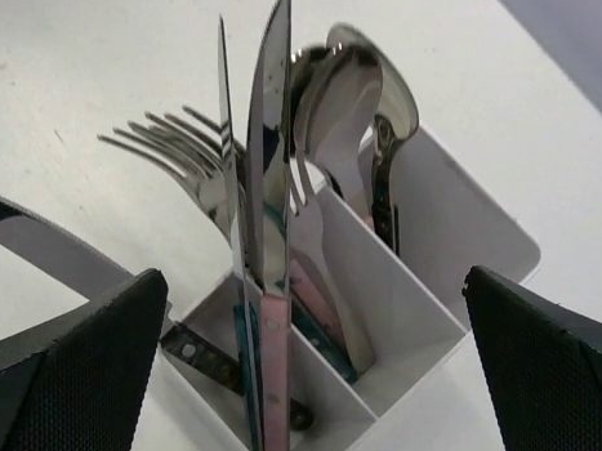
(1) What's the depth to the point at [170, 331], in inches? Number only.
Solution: 8.8
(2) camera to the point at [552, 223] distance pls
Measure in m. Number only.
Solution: 0.408
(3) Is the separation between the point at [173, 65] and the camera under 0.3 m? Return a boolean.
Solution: False
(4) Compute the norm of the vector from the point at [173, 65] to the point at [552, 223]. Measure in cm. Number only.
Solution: 32.3
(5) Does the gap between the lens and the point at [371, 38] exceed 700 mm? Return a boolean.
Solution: False
